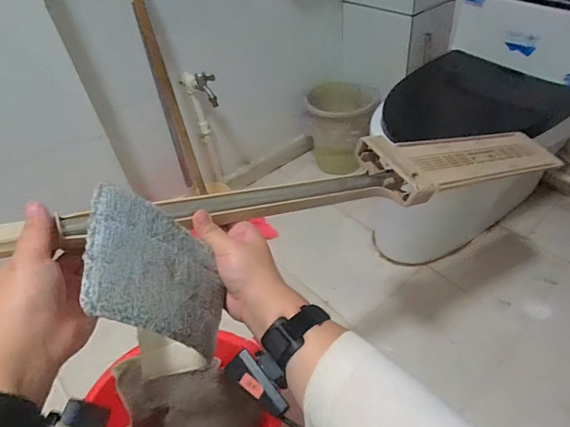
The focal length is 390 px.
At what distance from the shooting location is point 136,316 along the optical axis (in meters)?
0.277

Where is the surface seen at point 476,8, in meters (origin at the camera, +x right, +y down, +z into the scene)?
(0.524, -0.561, 1.033)

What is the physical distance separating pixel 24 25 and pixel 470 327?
113.8 cm

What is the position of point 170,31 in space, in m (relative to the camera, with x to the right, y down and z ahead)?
(-0.335, -0.540, 1.193)

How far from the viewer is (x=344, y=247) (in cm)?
117.0

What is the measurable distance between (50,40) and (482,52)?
1.077 meters

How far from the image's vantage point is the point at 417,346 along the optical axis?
981mm

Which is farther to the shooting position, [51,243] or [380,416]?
[51,243]

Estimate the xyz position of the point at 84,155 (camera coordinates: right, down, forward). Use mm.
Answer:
(-440, -129, 907)

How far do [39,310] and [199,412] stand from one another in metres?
0.682

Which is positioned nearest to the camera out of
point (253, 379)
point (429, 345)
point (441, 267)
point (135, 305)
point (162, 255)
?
point (135, 305)

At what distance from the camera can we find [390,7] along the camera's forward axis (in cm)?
119.7

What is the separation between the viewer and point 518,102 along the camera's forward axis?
1000 mm

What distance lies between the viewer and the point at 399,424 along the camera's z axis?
0.287m

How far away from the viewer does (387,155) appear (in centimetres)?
51.4

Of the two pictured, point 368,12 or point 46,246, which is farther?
point 368,12

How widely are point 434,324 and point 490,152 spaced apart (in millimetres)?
509

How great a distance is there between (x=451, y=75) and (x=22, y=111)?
108.5cm

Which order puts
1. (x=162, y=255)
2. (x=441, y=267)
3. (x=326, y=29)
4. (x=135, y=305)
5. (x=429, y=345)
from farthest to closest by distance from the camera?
(x=326, y=29)
(x=441, y=267)
(x=429, y=345)
(x=162, y=255)
(x=135, y=305)

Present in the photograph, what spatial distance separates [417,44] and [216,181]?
0.771 meters

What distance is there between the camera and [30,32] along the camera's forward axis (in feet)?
2.534

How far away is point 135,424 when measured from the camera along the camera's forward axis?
742 millimetres

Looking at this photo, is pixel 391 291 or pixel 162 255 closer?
pixel 162 255
